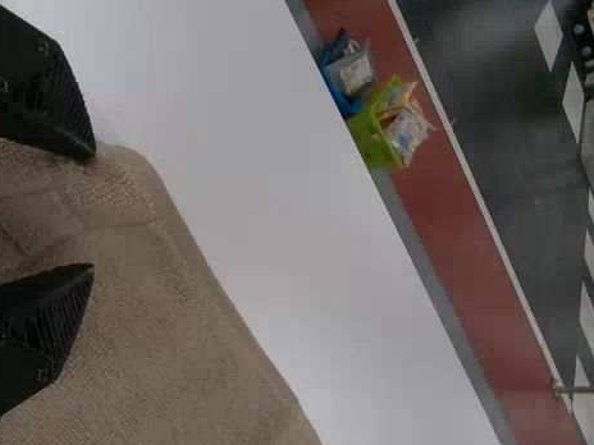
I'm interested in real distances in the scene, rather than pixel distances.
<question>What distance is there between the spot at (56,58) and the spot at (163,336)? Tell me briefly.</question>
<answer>My estimate is 0.128m.</answer>
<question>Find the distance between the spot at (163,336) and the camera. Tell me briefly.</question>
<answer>Maybe 0.227m.</answer>
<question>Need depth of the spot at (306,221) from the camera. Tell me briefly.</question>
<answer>About 0.332m.</answer>
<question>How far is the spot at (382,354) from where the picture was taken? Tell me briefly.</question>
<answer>Approximately 0.366m.</answer>
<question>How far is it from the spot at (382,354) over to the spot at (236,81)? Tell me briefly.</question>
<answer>That's roughly 0.215m.</answer>
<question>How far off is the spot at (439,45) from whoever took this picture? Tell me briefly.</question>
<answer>3.123m.</answer>
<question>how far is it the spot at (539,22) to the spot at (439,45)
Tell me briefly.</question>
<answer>Roughly 3.664m.</answer>
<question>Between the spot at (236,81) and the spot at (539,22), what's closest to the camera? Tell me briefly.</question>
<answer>It's the spot at (236,81).</answer>
